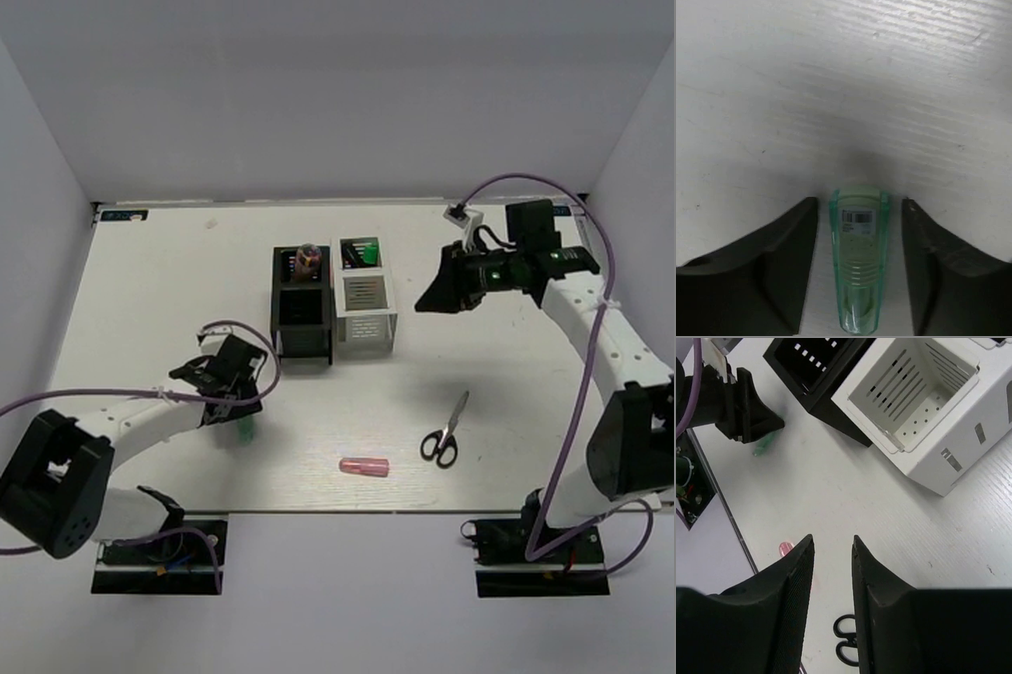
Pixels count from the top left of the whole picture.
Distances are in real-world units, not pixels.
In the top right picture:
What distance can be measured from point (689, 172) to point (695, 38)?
6.0 cm

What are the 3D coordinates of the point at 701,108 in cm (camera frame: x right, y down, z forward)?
(-6.2, -2.6, 14.3)

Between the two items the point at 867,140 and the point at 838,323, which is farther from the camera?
the point at 838,323

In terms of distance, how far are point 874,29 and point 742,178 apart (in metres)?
0.089

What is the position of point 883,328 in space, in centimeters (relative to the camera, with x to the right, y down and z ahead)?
(2.2, 9.0, 17.4)

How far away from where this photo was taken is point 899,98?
0.133m

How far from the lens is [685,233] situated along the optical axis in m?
0.165

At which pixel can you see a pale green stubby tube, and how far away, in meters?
(856,263), 0.146 meters

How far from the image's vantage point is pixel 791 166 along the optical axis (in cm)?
14.8

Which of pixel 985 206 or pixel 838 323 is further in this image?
pixel 838 323

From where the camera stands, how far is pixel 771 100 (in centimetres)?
13.8

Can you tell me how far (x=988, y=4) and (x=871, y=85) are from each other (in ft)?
0.181

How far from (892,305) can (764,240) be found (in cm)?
10.4

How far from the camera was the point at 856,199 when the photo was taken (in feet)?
0.455

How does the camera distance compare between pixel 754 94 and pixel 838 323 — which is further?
pixel 838 323

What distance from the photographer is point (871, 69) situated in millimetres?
130

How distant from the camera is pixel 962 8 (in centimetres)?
11.9

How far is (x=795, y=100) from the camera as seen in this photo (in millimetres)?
138
